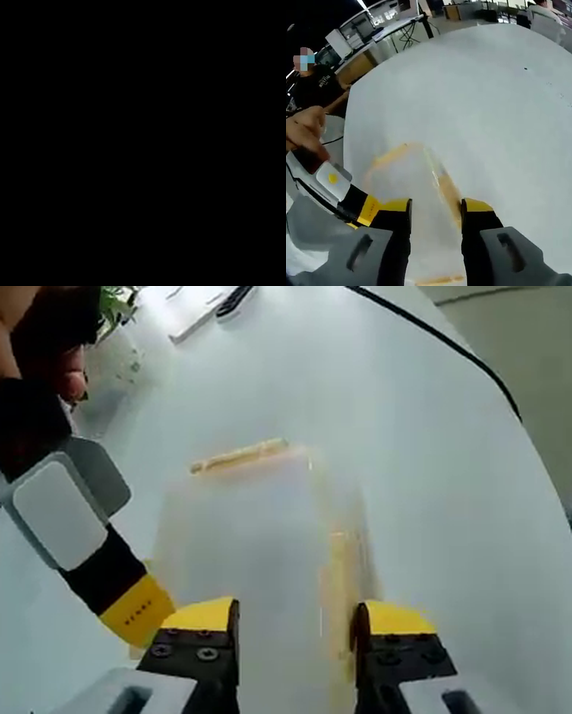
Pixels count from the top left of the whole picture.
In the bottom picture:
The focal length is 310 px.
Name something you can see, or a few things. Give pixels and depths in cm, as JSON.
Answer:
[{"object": "container", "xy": [262, 596], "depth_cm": 21.5}, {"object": "white worktop", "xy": [423, 479], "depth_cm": 20.1}]

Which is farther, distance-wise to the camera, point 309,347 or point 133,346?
point 133,346

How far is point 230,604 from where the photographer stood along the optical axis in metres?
0.109

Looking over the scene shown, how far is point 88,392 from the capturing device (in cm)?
45.8

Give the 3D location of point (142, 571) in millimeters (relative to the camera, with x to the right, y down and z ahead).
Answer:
(-53, 28, 104)

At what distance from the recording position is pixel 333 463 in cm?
24.2

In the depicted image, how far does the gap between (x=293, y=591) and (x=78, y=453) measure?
159mm

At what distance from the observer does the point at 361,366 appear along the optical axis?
277mm

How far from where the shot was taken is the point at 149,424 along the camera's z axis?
415 millimetres

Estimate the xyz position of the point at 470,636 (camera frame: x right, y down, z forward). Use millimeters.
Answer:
(104, 83, 144)

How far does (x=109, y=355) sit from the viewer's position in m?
0.420

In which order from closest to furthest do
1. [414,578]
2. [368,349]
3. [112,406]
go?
[414,578], [368,349], [112,406]

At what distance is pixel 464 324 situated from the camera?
129.4 cm

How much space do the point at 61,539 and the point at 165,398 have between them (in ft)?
1.325

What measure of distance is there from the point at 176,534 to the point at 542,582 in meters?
0.297

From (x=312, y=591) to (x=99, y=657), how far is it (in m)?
0.249

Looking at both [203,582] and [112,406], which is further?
[112,406]

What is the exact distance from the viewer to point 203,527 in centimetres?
27.0
